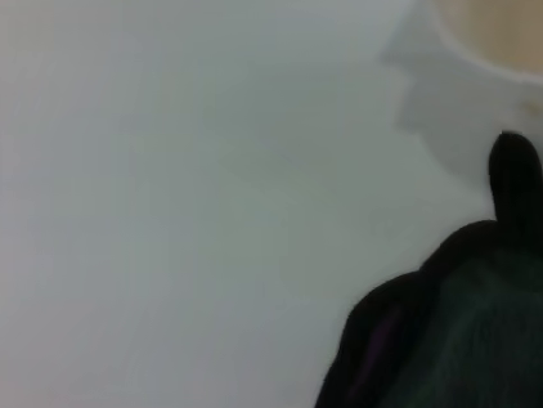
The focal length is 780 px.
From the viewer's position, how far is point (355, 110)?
0.270 meters

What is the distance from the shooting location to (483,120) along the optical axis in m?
0.248

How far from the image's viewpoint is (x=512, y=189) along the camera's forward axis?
0.770 ft

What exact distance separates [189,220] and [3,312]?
8.8 centimetres

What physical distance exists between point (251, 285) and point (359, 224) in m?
0.042

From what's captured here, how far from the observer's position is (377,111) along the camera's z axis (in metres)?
0.266

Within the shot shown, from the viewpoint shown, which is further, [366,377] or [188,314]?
[188,314]

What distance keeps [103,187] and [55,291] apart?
0.145ft

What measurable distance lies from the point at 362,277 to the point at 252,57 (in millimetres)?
101

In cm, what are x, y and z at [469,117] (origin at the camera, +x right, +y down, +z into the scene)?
(6.3, -2.8, 25.0)

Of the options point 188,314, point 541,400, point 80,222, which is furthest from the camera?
point 80,222

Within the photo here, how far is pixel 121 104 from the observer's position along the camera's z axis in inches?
12.66

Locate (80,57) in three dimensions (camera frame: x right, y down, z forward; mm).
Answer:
(-83, -64, 343)

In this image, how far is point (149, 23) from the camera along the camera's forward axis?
33.1cm

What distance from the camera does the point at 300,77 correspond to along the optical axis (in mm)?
286

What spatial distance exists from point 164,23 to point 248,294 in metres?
0.129

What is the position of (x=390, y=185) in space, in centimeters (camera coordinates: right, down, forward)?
(3.9, -0.6, 25.4)

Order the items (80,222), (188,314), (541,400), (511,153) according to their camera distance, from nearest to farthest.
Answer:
(541,400)
(511,153)
(188,314)
(80,222)

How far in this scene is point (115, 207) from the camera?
0.304m

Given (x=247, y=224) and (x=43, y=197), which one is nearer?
(x=247, y=224)

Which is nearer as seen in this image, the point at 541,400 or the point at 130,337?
the point at 541,400

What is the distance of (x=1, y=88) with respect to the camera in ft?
1.179

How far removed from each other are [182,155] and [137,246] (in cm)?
3.9
